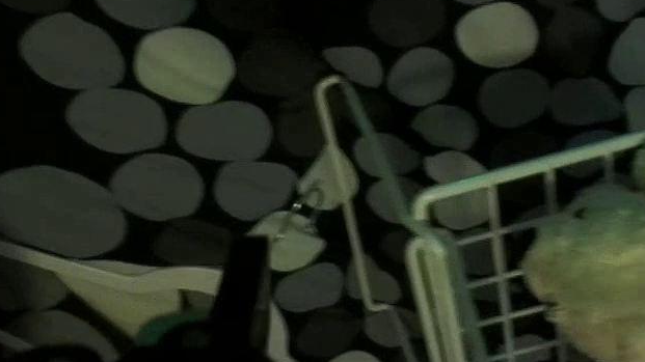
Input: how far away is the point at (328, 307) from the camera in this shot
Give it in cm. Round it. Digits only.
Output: 58
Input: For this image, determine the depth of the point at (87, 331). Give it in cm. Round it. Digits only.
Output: 56
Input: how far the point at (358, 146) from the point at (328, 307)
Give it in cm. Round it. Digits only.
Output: 14
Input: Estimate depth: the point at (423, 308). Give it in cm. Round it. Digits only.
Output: 37
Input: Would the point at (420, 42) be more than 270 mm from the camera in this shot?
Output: Yes.
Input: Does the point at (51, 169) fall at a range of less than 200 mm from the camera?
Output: No.
